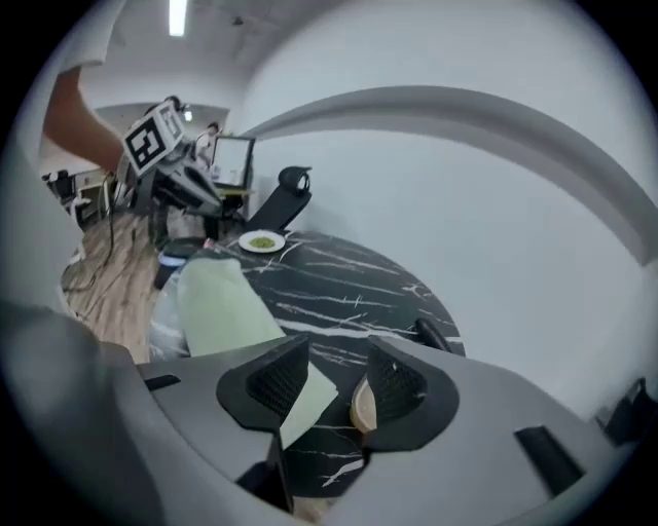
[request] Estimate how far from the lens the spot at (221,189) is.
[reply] 115.3 centimeters
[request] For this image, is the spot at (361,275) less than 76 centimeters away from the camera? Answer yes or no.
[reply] yes
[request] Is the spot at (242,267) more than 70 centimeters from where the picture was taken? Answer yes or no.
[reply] no
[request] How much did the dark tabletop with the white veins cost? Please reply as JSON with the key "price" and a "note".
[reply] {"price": null, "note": "The photo doesn't show what it cost, so I can't tell."}
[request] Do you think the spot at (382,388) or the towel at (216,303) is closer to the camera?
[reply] the spot at (382,388)
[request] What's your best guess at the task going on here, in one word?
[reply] Tidying
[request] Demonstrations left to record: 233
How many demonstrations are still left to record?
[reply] There are 233 demonstrations left to record.
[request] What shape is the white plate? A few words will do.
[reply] Round and shallow
